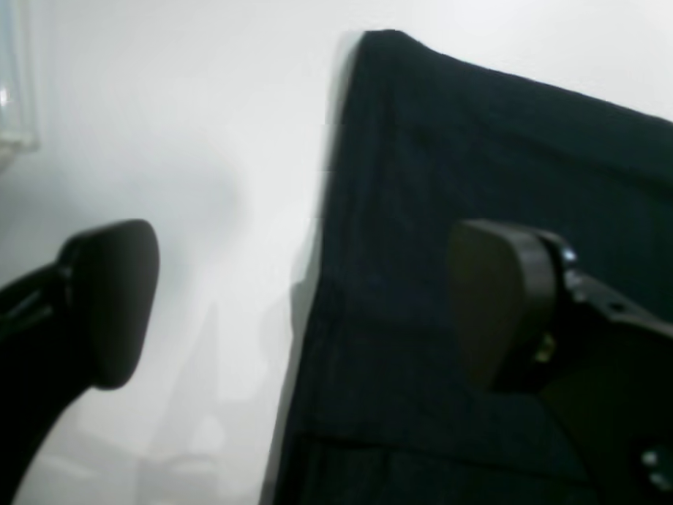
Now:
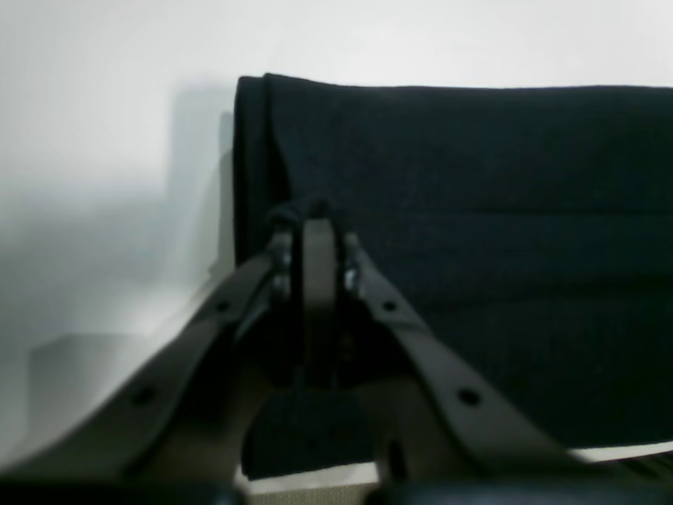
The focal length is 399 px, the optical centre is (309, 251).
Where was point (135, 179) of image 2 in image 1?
[228, 359]
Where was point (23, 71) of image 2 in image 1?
[161, 243]
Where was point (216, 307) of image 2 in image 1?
on the gripper
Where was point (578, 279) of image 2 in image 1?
out of view
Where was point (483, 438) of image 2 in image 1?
on the gripper
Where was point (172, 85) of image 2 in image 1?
[285, 283]
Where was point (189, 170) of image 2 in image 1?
[279, 362]
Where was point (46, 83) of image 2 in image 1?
[177, 258]
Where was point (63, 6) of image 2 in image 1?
[213, 199]
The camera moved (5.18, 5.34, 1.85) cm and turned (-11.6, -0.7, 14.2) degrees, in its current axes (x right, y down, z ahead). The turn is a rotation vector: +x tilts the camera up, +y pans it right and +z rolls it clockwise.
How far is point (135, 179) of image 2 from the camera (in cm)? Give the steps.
Same point in image 1: (228, 359)
Lens distortion: small
With the camera's turn undone = (228, 359) rotated by (11.6, 0.7, -14.2) degrees = (254, 292)
Parallax in x = 254 − 135 = 119 px
Pixels from centre = 254 − 309 = -55 px
Depth = (focal length × move right − pixels from centre × move ahead) / parallax = (399 × 5.18 − (-55) × 1.85) / 119 = (2066.82 − (-101.75)) / 119 = 2168.57 / 119 = 18.2 cm
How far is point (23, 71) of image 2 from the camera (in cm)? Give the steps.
Same point in image 1: (161, 243)
Lens distortion: small
With the camera's turn undone = (161, 243) rotated by (11.6, 0.7, -14.2) degrees = (157, 199)
Parallax in x = 157 − 23 = 134 px
Pixels from centre = 157 − 309 = -152 px
Depth = (focal length × move right − pixels from centre × move ahead) / parallax = (399 × 5.18 − (-152) × 1.85) / 134 = (2066.82 − (-281.2)) / 134 = 2348.02 / 134 = 17.5 cm
